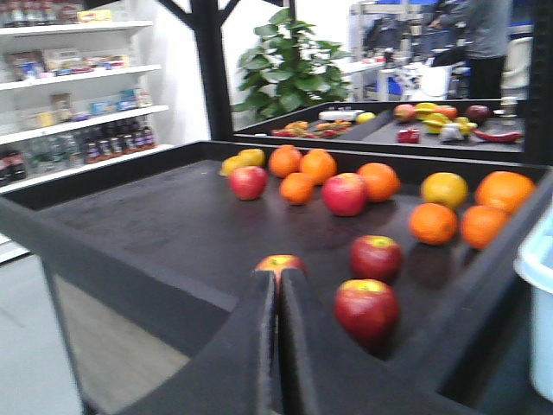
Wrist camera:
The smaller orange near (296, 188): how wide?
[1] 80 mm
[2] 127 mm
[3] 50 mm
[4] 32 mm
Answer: 1
